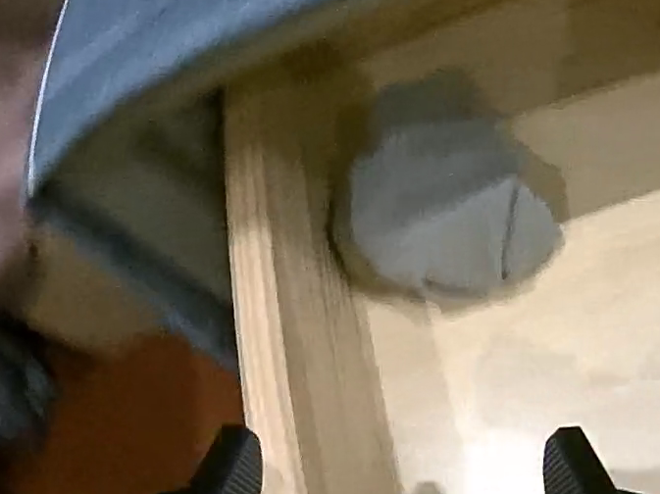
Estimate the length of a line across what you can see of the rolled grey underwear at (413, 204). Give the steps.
Actual size ≈ 7.6 cm
Endpoints: (338, 242), (525, 150)
Size in pixels = √((525 - 338)² + (242 - 150)²) = 208 px
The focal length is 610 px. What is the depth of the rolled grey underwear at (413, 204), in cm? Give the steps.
Depth = focal length · actual size / size in pixels = 610 · 7.6 / 208 = 22.3 cm
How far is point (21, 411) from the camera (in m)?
0.646
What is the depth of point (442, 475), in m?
0.199
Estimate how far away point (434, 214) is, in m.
0.207
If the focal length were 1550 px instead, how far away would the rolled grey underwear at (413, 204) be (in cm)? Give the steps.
Depth = focal length · actual size / size in pixels = 1550 · 7.6 / 208 = 56.6 cm
